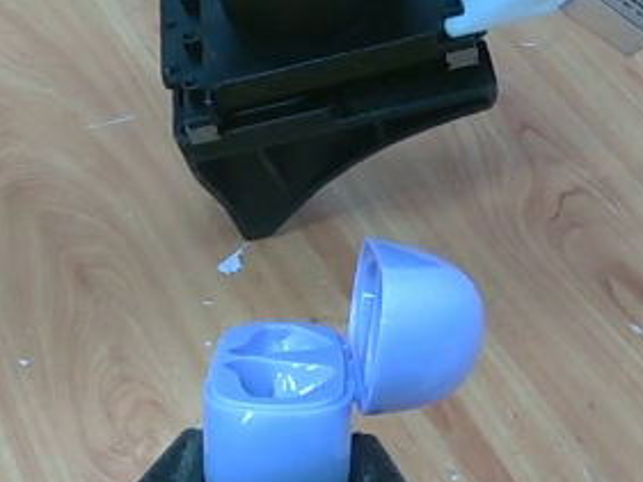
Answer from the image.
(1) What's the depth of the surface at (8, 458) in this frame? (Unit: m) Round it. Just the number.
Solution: 0.30
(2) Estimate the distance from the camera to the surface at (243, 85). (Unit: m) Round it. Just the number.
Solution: 0.27
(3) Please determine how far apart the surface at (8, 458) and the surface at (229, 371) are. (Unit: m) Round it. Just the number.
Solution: 0.20
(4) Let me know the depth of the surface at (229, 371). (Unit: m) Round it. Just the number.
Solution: 0.13
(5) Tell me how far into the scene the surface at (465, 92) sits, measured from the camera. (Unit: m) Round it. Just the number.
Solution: 0.28
